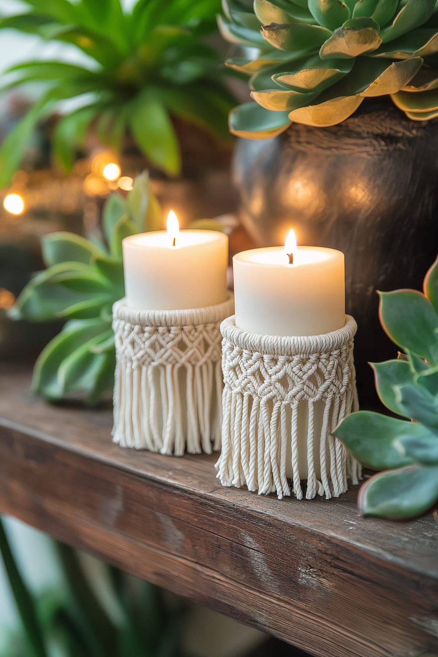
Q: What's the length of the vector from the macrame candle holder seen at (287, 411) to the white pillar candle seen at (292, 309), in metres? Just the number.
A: 0.063
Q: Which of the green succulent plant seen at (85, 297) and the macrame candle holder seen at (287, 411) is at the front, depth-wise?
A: macrame candle holder
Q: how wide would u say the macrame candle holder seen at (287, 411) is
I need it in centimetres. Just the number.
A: 8.1
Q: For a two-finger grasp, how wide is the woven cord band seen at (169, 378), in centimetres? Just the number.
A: 9.6
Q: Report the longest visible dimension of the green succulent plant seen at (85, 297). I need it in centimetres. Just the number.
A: 18.7
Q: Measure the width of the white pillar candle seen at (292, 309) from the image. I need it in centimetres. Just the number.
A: 6.5
